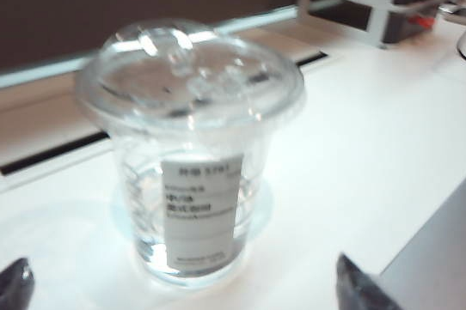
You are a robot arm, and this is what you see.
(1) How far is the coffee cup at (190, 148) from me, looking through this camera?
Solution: 139 mm
